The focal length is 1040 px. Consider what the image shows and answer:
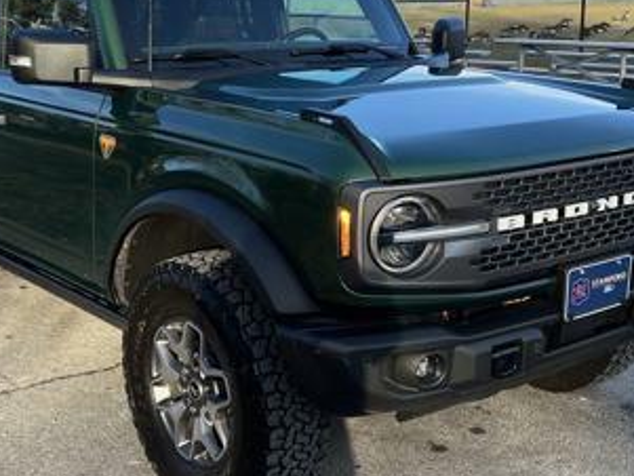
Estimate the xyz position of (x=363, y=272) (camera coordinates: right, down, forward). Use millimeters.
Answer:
(127, 96, 2868)

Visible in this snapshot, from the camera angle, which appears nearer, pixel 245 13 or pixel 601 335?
pixel 601 335

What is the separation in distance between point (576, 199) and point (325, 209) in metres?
0.85

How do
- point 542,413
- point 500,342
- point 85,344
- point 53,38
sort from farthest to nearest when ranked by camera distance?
point 85,344 → point 542,413 → point 53,38 → point 500,342

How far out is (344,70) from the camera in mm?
3974

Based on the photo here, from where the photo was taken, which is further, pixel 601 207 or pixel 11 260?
pixel 11 260

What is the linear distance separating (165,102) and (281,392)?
3.61ft

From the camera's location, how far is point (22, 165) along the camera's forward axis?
4306mm

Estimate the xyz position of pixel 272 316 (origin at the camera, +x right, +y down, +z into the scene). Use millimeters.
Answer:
(-131, 232, 3042)

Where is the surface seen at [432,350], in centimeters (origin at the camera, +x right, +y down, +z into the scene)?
(32, 31, 287)

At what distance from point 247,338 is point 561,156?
3.57 feet

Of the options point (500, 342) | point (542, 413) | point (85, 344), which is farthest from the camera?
point (85, 344)

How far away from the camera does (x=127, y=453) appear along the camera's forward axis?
12.6ft

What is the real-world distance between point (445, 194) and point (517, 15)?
29616 mm

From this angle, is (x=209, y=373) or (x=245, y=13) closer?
(x=209, y=373)

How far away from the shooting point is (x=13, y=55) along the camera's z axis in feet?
12.1

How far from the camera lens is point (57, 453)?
3836 mm

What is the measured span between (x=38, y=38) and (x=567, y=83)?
201 cm

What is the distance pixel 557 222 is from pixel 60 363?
256 centimetres

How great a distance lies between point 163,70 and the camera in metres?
3.69

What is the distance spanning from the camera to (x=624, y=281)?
11.0 ft

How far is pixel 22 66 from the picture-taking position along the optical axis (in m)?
3.59

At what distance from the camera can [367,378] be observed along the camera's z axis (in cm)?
283
